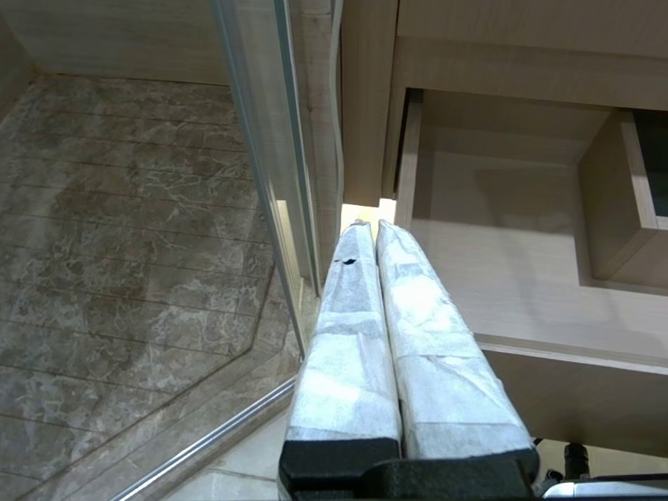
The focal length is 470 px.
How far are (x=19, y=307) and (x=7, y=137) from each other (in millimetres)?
464

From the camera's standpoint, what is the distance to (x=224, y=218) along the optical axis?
0.934 metres

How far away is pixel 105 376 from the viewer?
2.456ft

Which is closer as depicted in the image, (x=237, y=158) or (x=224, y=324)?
(x=224, y=324)

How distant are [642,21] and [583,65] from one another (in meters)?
0.060

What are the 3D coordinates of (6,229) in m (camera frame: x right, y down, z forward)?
(-0.635, -0.041, 0.904)

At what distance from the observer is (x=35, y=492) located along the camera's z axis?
664 millimetres

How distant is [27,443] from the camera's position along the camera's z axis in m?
0.700

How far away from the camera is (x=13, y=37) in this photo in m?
1.095

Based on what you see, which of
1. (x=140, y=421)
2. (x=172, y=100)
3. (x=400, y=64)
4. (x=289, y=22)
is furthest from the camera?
(x=172, y=100)

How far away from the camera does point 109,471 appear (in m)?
0.677

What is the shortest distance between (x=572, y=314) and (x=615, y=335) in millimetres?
52

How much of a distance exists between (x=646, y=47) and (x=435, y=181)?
280 mm

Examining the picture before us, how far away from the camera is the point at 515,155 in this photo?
26.65 inches

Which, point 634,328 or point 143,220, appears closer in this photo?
point 634,328

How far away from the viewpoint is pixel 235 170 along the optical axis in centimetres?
100.6

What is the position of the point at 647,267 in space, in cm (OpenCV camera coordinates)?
(37.1, 2.0, 55.3)

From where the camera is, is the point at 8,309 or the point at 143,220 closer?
the point at 8,309

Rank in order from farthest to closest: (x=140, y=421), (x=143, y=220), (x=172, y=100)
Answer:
(x=172, y=100), (x=143, y=220), (x=140, y=421)

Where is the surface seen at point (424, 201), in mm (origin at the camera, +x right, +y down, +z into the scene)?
(123, -68, 642)

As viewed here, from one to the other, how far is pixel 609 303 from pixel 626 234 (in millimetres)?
101

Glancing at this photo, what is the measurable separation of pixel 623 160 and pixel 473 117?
191mm

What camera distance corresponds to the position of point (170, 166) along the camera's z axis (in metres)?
1.004
